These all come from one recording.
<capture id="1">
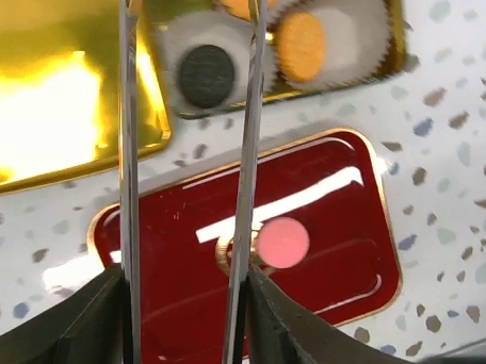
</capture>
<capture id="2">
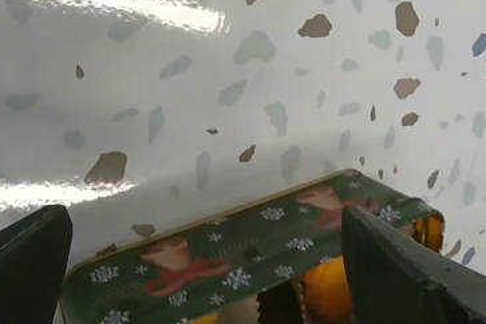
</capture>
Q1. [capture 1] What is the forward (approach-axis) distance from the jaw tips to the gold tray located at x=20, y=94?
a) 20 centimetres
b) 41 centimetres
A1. a) 20 centimetres

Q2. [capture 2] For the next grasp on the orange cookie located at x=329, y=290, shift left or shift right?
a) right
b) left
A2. a) right

